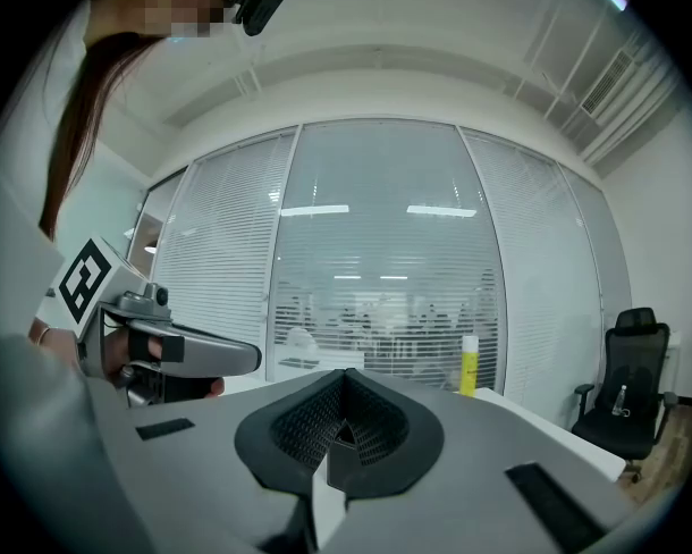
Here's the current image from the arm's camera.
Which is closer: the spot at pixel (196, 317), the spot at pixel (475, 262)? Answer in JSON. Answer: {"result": "spot at pixel (475, 262)"}
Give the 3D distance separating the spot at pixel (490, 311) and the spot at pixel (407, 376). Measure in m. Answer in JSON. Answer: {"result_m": 0.45}
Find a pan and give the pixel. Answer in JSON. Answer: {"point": null}
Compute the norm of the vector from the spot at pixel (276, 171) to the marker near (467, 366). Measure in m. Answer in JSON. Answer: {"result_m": 1.31}
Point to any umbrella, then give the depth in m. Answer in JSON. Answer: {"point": null, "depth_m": null}
